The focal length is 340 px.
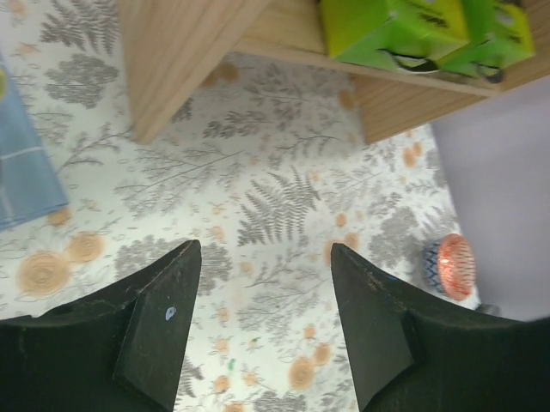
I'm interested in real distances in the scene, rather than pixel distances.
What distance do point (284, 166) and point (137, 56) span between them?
0.232 metres

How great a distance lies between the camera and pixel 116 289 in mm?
90

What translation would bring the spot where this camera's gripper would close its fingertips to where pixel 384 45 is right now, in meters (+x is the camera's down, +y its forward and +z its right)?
(-0.129, 0.077, 0.080)

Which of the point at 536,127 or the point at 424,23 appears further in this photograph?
the point at 536,127

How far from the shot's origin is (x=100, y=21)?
1.202 feet

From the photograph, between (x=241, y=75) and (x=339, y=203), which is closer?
(x=241, y=75)

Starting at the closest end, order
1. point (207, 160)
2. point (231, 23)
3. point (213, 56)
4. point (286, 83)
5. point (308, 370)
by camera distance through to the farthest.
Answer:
point (231, 23), point (213, 56), point (207, 160), point (308, 370), point (286, 83)

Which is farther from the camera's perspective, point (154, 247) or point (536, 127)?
point (536, 127)

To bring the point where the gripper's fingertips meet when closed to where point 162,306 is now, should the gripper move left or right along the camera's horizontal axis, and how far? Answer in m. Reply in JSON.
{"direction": "left", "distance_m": 0.030}

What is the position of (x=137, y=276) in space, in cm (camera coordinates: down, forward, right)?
(2.0, 10.1, -3.9)

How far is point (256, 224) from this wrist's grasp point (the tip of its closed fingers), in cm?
29.1

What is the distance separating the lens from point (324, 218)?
50.7cm

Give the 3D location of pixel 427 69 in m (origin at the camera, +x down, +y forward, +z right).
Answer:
(-0.104, 0.247, 0.118)

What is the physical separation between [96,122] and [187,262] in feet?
0.947

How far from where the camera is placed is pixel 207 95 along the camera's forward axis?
16.83 inches

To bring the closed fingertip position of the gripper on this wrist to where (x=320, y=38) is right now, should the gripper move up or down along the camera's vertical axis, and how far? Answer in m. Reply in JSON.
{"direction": "up", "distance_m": 0.139}

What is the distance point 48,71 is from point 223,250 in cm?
26.0

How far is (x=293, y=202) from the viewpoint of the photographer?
0.479 metres

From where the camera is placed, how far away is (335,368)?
0.477 metres

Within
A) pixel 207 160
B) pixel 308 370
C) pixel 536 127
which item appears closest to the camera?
pixel 207 160

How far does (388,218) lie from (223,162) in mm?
325

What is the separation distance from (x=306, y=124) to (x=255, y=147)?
0.106 meters

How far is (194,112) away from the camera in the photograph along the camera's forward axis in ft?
1.357

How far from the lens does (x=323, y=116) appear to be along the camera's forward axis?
21.19 inches

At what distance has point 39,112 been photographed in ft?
1.057

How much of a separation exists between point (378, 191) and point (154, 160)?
15.09 inches

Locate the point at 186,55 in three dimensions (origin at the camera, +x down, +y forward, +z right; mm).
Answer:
(-108, 236, -58)
